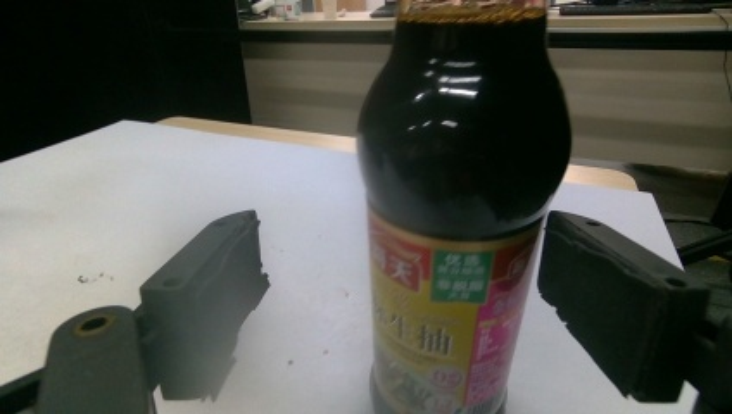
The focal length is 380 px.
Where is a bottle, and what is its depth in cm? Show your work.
Pixel: (463, 214)
Opposite edges: (368, 207), (546, 207)
Size in the image = 546 − 368 = 178 px
Actual size ≈ 4.2 cm
Depth = focal length × actual size ÷ size in the image = 380 × 4.2 ÷ 178 = 9.0 cm
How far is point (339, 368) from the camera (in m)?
0.222
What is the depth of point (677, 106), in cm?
127.4
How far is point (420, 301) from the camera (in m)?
0.099
